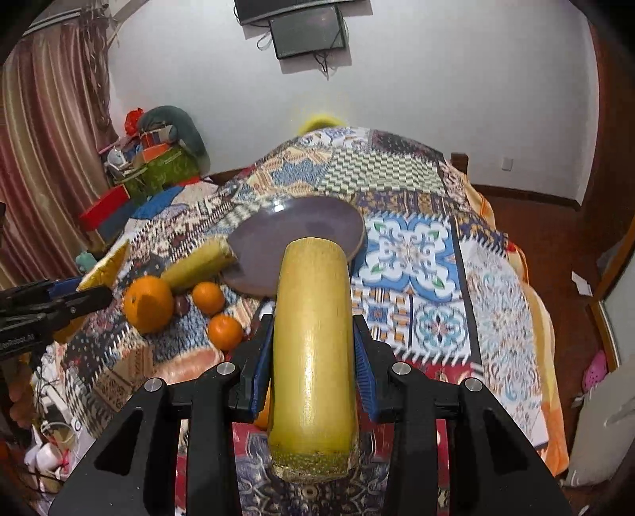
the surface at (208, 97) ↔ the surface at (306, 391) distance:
1810 mm.
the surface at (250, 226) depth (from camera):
360 mm.
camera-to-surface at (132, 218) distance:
883 mm.
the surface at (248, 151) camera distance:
1539 mm.
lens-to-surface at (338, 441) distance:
68 mm.
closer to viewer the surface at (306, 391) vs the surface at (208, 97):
The surface at (306, 391).
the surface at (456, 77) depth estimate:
899 mm.
